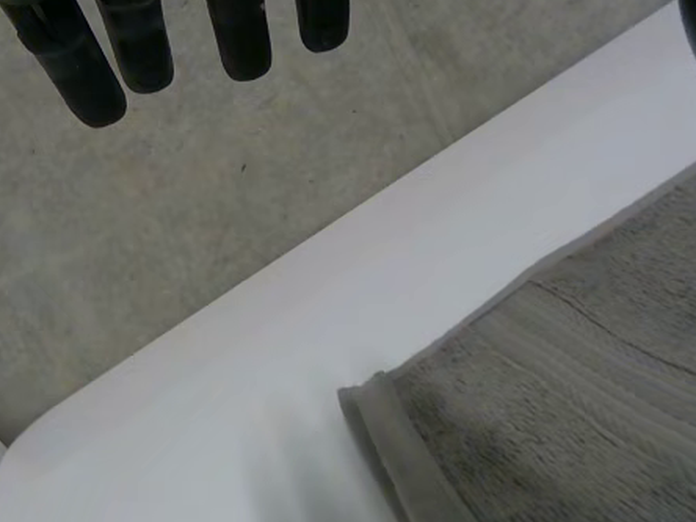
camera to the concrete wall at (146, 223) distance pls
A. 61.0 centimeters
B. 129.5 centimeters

A

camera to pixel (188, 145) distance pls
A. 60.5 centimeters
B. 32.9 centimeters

A

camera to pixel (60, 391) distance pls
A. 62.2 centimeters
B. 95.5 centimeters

A

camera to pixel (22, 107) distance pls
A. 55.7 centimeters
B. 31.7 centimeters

A

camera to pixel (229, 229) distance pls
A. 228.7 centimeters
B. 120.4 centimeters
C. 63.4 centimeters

C

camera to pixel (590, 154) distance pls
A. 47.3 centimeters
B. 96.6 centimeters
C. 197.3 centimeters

A

